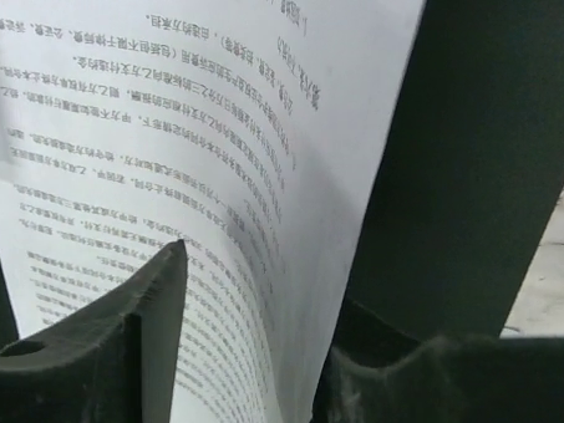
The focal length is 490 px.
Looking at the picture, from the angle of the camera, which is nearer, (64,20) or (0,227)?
(64,20)

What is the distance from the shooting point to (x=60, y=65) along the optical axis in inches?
6.70

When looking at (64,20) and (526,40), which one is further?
(64,20)

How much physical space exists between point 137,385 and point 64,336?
18 mm

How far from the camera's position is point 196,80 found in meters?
0.157

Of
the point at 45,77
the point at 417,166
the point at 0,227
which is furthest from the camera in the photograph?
the point at 0,227

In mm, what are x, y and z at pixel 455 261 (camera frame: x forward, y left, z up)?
(162, -56, -16)

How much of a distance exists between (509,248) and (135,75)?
134mm

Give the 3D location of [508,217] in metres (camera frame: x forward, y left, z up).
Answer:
(0.149, -0.067, -0.002)

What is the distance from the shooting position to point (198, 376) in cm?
23.0

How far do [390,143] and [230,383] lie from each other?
13.6 cm

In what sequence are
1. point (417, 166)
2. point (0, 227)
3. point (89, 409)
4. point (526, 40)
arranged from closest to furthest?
point (89, 409) → point (526, 40) → point (417, 166) → point (0, 227)

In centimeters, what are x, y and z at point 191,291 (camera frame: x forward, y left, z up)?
(20.4, 3.8, -3.4)

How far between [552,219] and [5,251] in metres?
0.231

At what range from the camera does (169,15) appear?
149 millimetres

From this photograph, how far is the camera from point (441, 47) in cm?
13.1

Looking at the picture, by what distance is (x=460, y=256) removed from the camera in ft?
0.527

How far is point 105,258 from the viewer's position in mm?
212

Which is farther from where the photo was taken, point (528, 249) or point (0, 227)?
point (0, 227)

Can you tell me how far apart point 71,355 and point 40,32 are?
14.2 centimetres

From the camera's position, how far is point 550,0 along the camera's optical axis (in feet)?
0.392

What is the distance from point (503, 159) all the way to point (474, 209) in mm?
18

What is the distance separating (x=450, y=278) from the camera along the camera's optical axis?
16.5 cm
